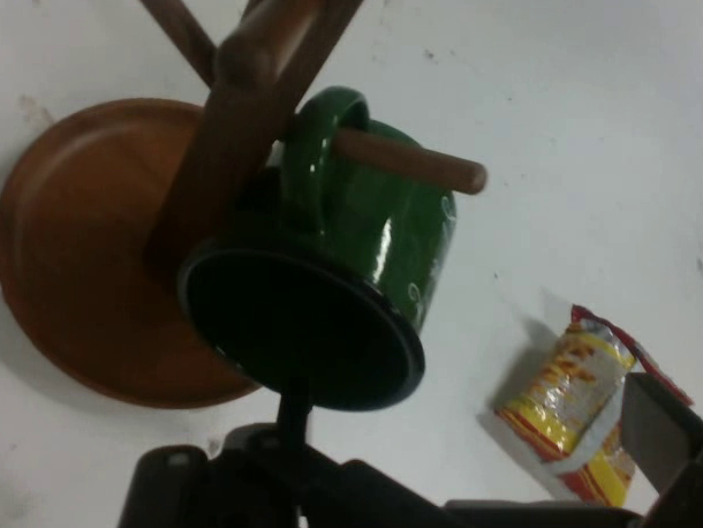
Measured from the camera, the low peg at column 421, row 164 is 7.8 inches away.
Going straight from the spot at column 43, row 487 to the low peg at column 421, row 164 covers 7.9 inches.
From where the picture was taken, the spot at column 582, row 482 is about 14.4 inches away.
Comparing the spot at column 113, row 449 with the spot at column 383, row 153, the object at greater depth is the spot at column 113, row 449.
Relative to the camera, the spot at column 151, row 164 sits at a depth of 13.3 inches.
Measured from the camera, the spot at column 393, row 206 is 9.3 inches away.
